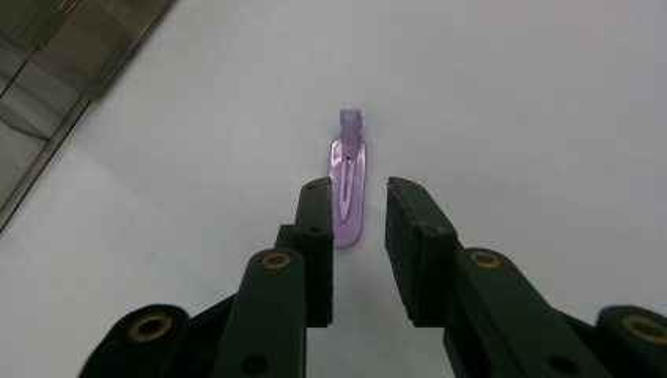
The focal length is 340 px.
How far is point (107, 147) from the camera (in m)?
0.16
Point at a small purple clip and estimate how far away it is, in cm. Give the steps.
Position in the image: (346, 163)
Edge pixels: (346, 109), (346, 244)
Size in pixels = 244 − 109 = 135 px
True size ≈ 5.5 cm
Depth = focal length × true size / size in pixels = 340 × 5.5 / 135 = 13.9 cm
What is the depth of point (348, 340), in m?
0.13
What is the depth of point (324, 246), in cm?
7.5
